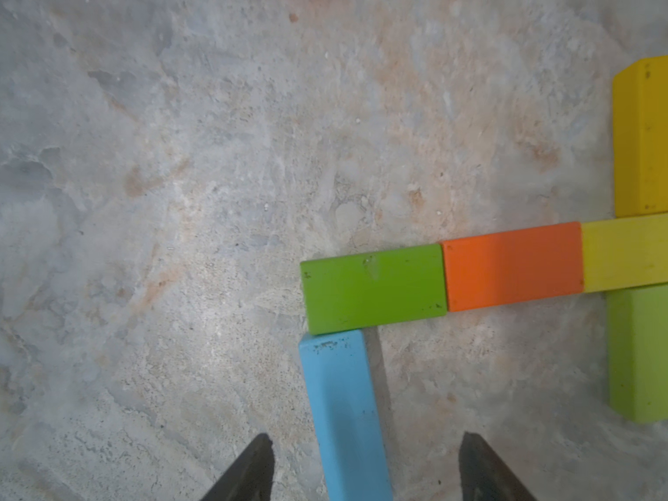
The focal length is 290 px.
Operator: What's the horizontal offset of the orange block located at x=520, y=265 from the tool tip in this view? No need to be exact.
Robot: 0.07 m to the right
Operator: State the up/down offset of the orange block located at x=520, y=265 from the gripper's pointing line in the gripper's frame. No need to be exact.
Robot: 0.03 m up
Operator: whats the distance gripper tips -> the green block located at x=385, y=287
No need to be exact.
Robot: 0.06 m
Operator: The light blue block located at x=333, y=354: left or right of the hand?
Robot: left
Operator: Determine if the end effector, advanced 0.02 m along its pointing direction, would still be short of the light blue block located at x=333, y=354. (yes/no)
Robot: yes
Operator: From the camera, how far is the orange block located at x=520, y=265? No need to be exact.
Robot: 0.13 m
